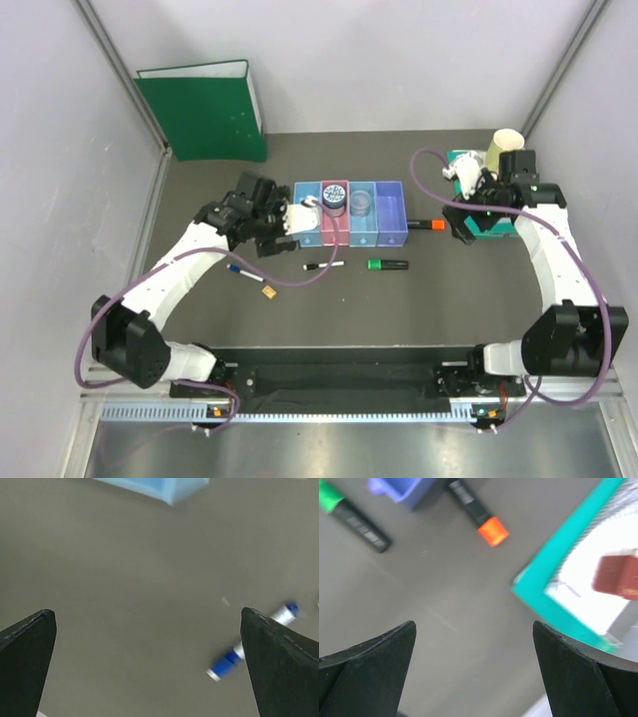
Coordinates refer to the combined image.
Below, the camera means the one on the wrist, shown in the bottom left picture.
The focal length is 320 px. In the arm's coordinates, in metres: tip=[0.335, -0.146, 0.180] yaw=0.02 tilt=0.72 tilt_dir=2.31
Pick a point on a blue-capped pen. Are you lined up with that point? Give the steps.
Blue-capped pen: at (229, 660)
Spot straight below the gripper: (239, 543)
Gap right in the picture ≈ 0.003 m
Gap up in the picture ≈ -0.117 m
Picture right, in the arm's axes = (cos(yaw), sin(yaw)) = (cos(0.02), sin(0.02)) = (1.000, 0.020)
Picture up, in the arm's axes = (-sin(yaw), cos(yaw)) = (-0.020, 1.000)
Move = gap right × picture right + gap up × picture up = 0.003 × (1.000, 0.020) + (-0.117) × (-0.020, 1.000) = (0.005, -0.117) m
Goal = tip + move = (0.335, -0.146) + (0.005, -0.117) = (0.340, -0.263) m
Distance to move = √(0.005² + (-0.117)²) = 0.117 m
Lined up (within 0.02 m)? 0.117 ≥ 0.02, so no
